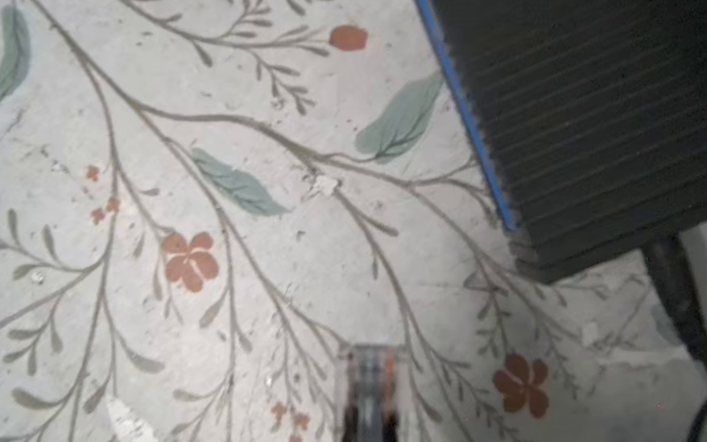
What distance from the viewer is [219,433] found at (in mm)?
143

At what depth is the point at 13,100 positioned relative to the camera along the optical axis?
5.83 inches

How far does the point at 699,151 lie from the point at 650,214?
1.4 centimetres

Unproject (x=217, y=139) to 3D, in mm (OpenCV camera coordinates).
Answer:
(-35, -20, 141)

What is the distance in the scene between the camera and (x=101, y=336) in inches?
5.77

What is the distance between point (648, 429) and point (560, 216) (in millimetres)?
61

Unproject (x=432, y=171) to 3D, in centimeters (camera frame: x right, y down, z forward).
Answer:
(1.9, -1.2, 13.3)

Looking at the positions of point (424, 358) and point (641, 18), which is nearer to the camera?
point (641, 18)

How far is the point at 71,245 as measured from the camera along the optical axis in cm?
14.7

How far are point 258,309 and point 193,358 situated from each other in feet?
0.07

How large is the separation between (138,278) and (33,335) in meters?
0.03

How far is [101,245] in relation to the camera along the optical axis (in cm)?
14.6

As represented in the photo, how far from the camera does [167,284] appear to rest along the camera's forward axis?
0.14m

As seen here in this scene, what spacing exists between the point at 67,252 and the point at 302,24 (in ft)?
0.28

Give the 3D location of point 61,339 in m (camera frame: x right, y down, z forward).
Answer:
(-0.077, 0.029, 0.148)

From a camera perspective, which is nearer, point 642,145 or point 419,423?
point 642,145

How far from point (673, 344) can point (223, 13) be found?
0.13m

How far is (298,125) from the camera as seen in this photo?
5.41 inches

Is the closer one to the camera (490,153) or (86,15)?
(490,153)

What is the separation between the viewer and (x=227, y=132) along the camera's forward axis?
14.0 centimetres

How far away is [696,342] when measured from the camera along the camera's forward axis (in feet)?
0.37
